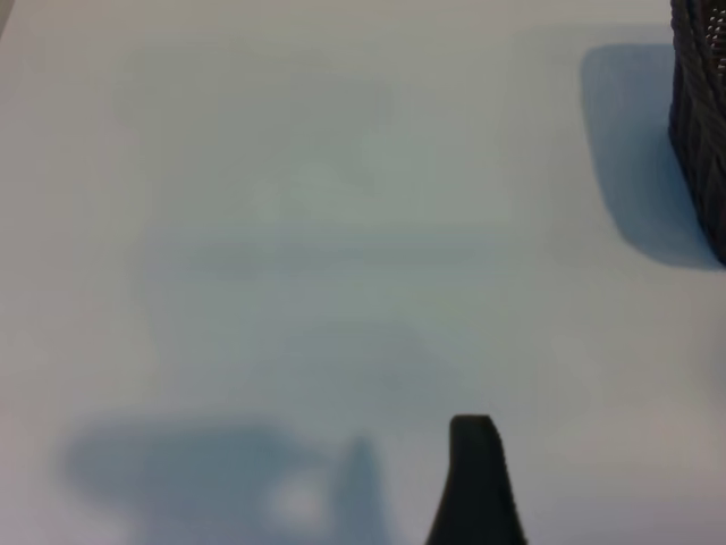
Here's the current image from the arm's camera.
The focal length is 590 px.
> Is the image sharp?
No, it's rather blurry
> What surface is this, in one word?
Tabletop
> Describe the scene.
A mostly empty, pale grey-green surface fills the view, with soft shadows across it. Part of a dark woven basket shows at the upper right edge. A dark, narrow shape, probably part of the gripper, rises from the bottom edge.
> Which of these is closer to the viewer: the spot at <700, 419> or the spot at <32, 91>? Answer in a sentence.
The spot at <700, 419> is nearer.
